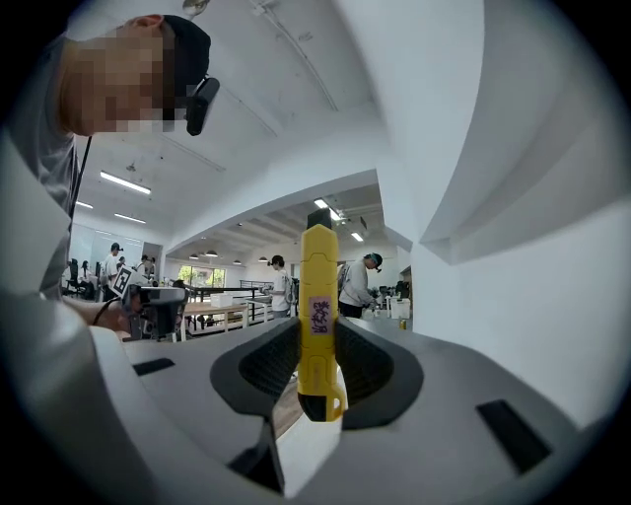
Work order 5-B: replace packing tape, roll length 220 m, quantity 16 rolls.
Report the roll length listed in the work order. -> 220 m
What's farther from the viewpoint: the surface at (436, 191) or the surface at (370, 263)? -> The surface at (370, 263)
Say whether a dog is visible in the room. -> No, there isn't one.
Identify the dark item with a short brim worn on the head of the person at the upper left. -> It is a black cap.
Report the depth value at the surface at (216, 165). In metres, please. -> 2.39 m
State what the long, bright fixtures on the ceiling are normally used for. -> They are normally used to light the room.
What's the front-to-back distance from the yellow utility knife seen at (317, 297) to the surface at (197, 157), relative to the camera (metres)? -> 1.93 m
